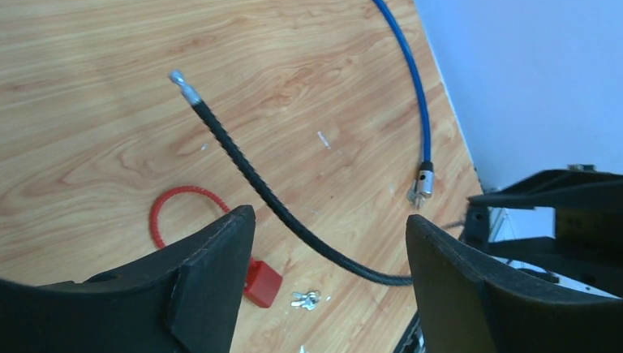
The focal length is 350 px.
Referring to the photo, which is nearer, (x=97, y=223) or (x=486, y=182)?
(x=97, y=223)

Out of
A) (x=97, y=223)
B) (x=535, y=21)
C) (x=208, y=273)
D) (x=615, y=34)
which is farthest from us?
(x=535, y=21)

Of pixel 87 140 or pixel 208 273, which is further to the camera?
pixel 87 140

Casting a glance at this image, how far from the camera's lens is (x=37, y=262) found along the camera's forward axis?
0.24 metres

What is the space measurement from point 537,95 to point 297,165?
555mm

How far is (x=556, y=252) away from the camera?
0.789ft

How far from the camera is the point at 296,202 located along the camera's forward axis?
393mm

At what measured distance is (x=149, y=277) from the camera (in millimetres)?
74

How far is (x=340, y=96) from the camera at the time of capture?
466 mm

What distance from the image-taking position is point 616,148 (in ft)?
2.04

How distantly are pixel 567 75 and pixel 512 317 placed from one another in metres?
0.75

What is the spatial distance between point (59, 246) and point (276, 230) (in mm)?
182

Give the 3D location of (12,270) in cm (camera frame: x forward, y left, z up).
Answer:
(23.1, 18.9, -5.9)

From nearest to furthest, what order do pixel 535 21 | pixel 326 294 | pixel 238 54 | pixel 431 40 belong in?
pixel 238 54, pixel 326 294, pixel 535 21, pixel 431 40

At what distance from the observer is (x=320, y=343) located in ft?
1.27

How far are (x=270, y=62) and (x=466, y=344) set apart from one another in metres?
0.37

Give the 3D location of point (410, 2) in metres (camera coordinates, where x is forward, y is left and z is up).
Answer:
(0.637, -0.184, 0.325)

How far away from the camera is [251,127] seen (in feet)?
1.20

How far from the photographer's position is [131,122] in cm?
28.9

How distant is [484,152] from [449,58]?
229 millimetres

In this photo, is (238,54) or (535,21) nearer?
(238,54)

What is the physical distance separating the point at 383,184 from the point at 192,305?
43.9 centimetres

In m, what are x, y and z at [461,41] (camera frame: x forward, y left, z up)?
(0.709, -0.314, 0.281)
